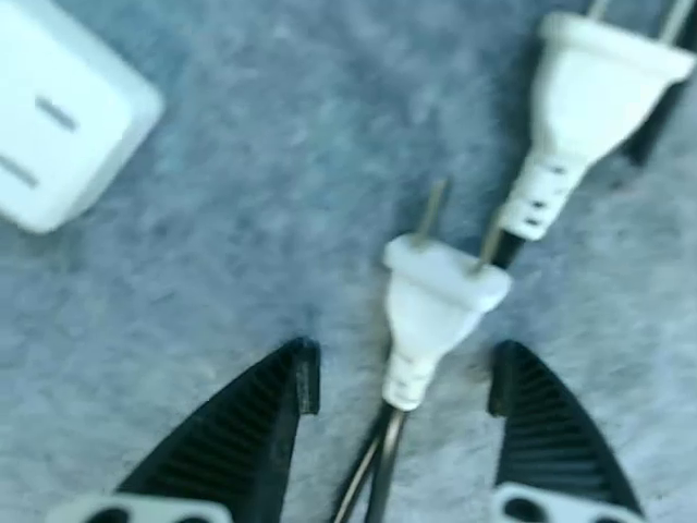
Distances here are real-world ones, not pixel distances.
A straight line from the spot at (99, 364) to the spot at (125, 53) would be 7 cm long.
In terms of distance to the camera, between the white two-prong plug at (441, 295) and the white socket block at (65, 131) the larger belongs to the white two-prong plug.
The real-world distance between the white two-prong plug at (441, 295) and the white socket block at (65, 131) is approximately 7 cm.
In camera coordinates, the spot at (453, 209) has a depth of 10 cm.
